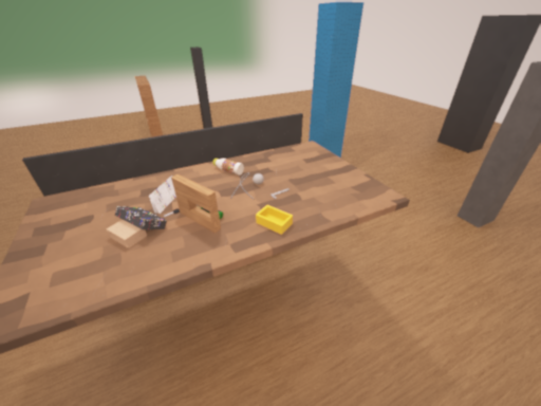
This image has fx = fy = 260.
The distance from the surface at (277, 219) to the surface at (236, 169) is 323 mm.
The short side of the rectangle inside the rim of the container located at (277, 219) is 47 mm.
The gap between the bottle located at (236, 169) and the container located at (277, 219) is 269 mm.
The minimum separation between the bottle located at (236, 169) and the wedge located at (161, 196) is 192 mm.
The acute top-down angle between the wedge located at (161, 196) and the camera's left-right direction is 76°.
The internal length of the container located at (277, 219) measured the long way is 81 mm.
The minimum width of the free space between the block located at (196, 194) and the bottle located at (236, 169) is 257 mm.
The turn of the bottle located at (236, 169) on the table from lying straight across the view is 32°.
